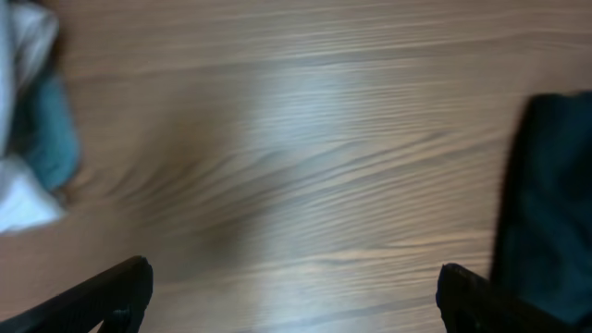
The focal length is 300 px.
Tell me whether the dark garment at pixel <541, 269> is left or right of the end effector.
Right.

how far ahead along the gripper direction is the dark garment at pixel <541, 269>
18.0 cm.

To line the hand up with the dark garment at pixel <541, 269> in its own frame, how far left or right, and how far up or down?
27.5 cm right; 17.8 cm down.

